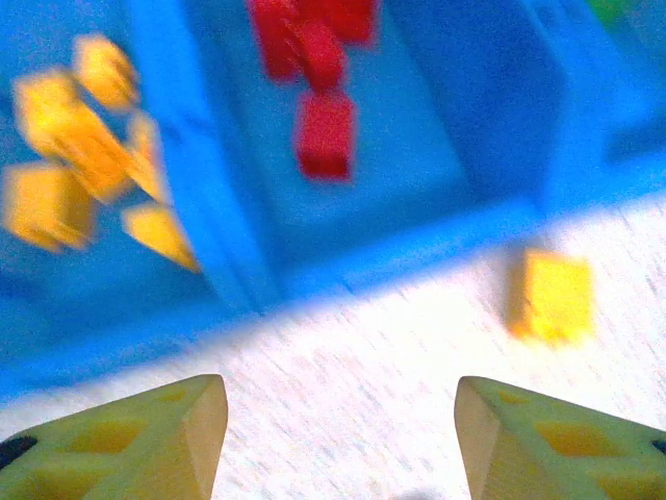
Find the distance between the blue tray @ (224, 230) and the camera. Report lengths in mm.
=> 152 mm
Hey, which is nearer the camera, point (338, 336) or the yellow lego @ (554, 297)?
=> the yellow lego @ (554, 297)
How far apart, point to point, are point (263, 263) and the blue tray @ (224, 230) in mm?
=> 24 mm
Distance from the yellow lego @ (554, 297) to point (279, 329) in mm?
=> 150 mm
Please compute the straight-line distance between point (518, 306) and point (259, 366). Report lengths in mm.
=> 149 mm
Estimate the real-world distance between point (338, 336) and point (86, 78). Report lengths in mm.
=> 232 mm
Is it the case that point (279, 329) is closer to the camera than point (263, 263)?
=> no
